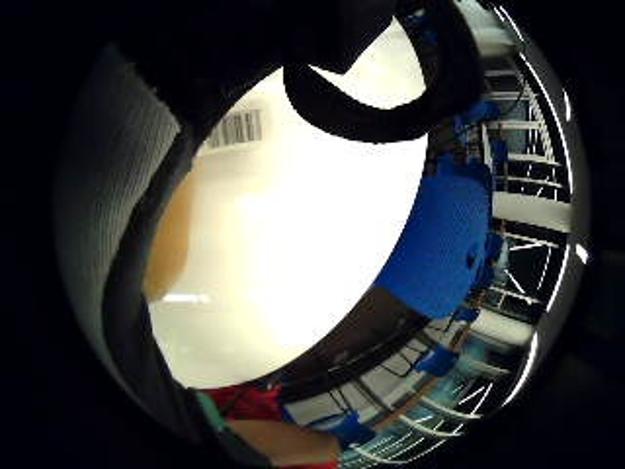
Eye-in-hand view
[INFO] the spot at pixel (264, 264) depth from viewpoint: 10 cm.
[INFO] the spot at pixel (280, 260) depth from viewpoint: 10 cm.
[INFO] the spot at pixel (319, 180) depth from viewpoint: 11 cm.
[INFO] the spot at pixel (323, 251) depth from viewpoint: 12 cm.
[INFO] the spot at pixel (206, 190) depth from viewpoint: 8 cm.
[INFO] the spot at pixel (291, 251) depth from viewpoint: 11 cm.
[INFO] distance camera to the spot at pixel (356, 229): 13 cm.
